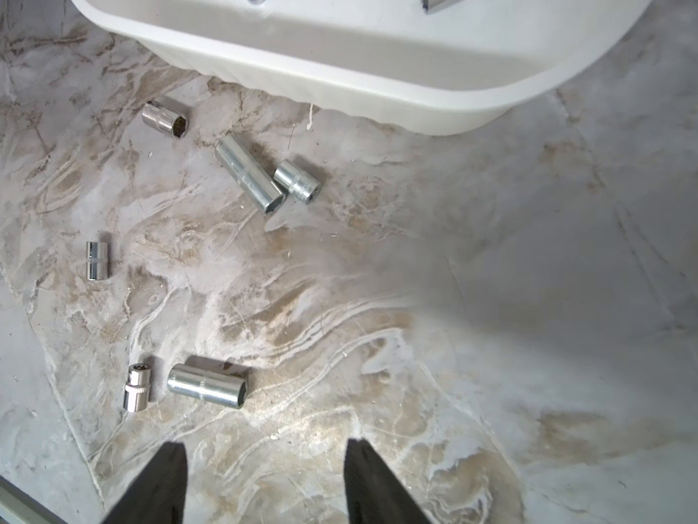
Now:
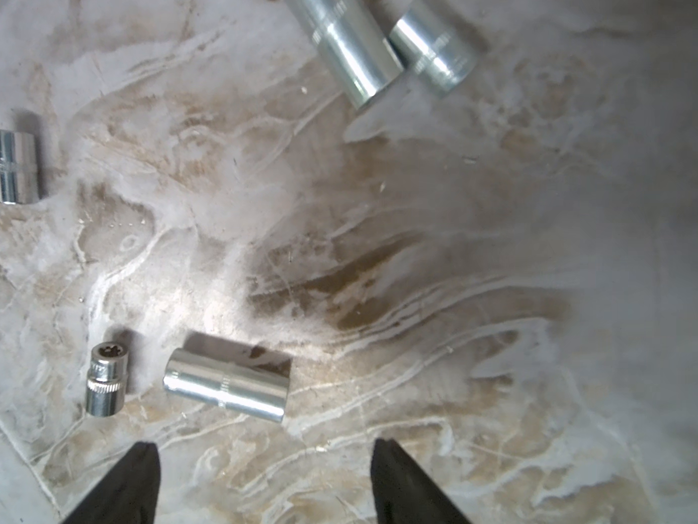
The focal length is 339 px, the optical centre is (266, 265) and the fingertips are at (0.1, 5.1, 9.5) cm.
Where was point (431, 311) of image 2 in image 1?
[329, 328]
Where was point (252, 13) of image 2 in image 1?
[214, 173]
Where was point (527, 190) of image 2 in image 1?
[368, 248]
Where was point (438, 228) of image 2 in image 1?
[323, 275]
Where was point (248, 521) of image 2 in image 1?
[230, 504]
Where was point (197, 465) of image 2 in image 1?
[194, 456]
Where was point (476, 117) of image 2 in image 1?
[332, 211]
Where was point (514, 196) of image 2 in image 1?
[362, 252]
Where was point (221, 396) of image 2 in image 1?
[200, 390]
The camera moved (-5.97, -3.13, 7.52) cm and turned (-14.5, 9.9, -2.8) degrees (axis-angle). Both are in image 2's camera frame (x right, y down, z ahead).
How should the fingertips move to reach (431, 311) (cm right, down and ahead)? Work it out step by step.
Match in image 1: (329, 328)
Lens distortion: small
Corrected for the turn = (329, 328) rotated by (14.5, -9.9, 2.8) degrees = (268, 242)
Shift in x = 268 - 431 = -163 px
Pixels from centre = 268 - 266 = 2 px
Depth = (focal length × move right - pixels from centre × move ahead) / shift = (339 × (-5.97) - 2 × 7.52) / (-163) = (-2023.83 - 15.04) / (-163) = -2038.87 / (-163) = 12.5 cm
Right of the camera = (x - centre x) × depth / focal length = (431 - 266) × 12.5 / 339 = 6.1 cm
Down from the camera = (y - centre y) × depth / focal length = (311 - 265) × 12.5 / 339 = 1.7 cm
Offset = (right, down, depth) - fingertips = (6.1, 1.7, 12.5) - (0.1, 5.1, 9.5) = (6.0, -3.4, 3.0) cm
Is that point where the fingertips would close? no
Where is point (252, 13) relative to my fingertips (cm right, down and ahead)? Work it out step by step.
Match in image 1: (214, 173)
Lens distortion: small
Corrected for the turn = (214, 173) rotated by (14.5, -9.9, 2.8) degrees = (149, 60)
Shift in x = 149 - 252 = -103 px
Pixels from centre = 149 - 266 = -117 px
Depth = (focal length × move right - pixels from centre × move ahead) / shift = (339 × (-5.97) - (-117) × 7.52) / (-103) = (-2023.83 - (-879.84)) / (-103) = -1143.99 / (-103) = 11.1 cm
Right of the camera ≈ -0.5 cm
Down from the camera ≈ -7.7 cm
Offset = (right, down, depth) - fingertips = (-0.5, -7.7, 11.1) - (0.1, 5.1, 9.5) = (-0.6, -12.8, 1.6) cm
Is that point where the fingertips would close? no
